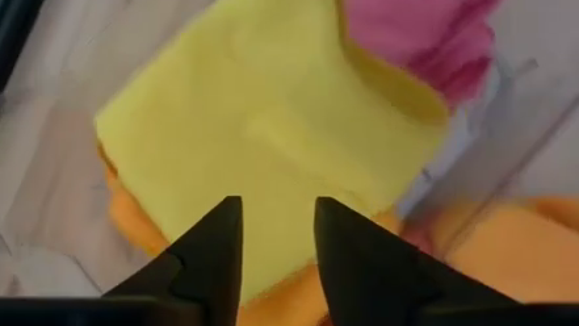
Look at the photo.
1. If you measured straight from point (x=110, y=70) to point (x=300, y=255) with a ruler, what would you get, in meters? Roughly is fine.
approx. 0.19m
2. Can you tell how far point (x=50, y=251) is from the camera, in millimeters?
approx. 250mm
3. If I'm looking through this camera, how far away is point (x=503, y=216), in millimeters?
approx. 199mm
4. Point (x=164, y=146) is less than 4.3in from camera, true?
no
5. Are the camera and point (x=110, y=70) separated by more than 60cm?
no
